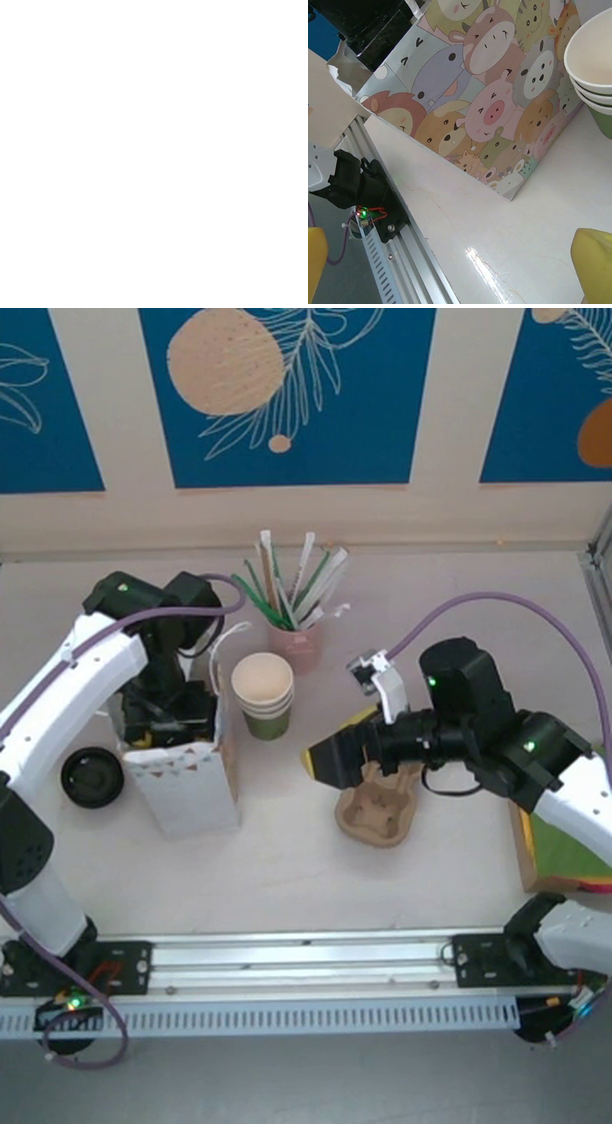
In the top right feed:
**Question:** Give me the range from the camera to pixel x=349, y=224. Use cm.
**Answer:** 53.6

**Question:** Estimate the distance from the camera to the cartoon-printed bag at pixel x=497, y=95. Use cm.
**Answer:** 23.1

**Question:** Give an estimate of the distance between the cartoon-printed bag at pixel x=497, y=95 and pixel x=518, y=268. Use cm.
**Answer:** 22.5

**Question:** How far back from the lens is pixel x=534, y=167? Use cm.
**Answer:** 35.1

**Question:** is pixel x=475, y=292 closer than 10 centimetres to the camera
Write 1 for yes and 0 for no.
**Answer:** 0

**Question:** Tell me the distance from the camera to pixel x=429, y=260. Use cm.
**Answer:** 39.9

**Question:** How much distance separates the camera from pixel x=518, y=268? Use cm.
**Answer:** 32.2

**Question:** Straight-line distance, pixel x=475, y=292 to pixel x=592, y=50? Use cm.
**Answer:** 32.3

